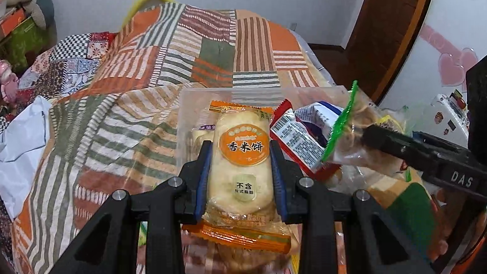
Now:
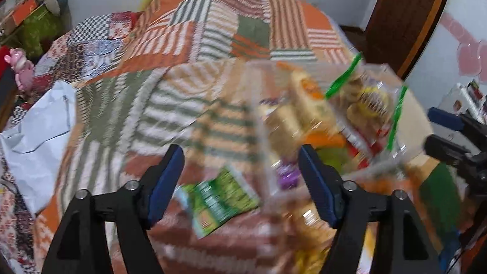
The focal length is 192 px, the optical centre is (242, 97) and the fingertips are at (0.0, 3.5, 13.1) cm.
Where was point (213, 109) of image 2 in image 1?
[156, 133]
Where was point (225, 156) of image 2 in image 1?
[163, 177]
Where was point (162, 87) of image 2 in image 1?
[115, 110]
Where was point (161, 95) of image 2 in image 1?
[113, 118]
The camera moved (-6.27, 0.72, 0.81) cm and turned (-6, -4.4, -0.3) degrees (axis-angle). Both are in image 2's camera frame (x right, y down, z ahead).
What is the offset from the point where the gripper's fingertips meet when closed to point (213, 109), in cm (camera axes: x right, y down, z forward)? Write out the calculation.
Match in image 1: (156, 133)
Lens distortion: too large to triangulate
Depth ≈ 25.2 cm
Right of the camera = (x - centre x) × depth / focal length = (213 - 242) × 25.2 / 192 = -3.8 cm
Down from the camera = (y - centre y) × depth / focal length = (109 - 97) × 25.2 / 192 = 1.6 cm
From the fingertips = (right, down, depth) - fingertips = (-3.8, 1.6, 25.2) - (0.0, 3.5, 13.1) = (-3.8, -1.9, 12.1) cm
Between the fingers? no
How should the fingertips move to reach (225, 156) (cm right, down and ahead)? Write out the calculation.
Match in image 1: (163, 177)
Lens distortion: too large to triangulate
Depth ≈ 21.9 cm
Right of the camera ≈ -2.0 cm
Down from the camera ≈ 7.0 cm
From the fingertips = (right, down, depth) - fingertips = (-2.0, 7.0, 21.9) - (0.0, 3.5, 13.1) = (-2.0, 3.5, 8.8) cm
Between the fingers? no
